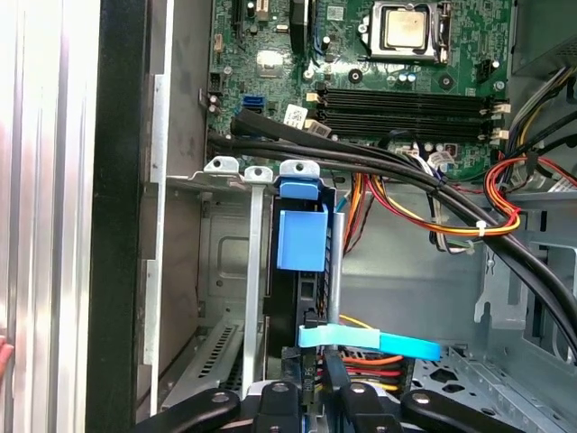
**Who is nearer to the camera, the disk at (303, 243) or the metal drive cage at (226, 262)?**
the disk

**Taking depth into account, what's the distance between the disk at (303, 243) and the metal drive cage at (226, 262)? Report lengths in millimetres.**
about 171 mm

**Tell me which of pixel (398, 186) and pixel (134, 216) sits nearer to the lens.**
pixel (134, 216)

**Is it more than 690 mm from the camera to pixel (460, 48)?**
no

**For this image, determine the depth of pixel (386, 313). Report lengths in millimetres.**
about 316 mm

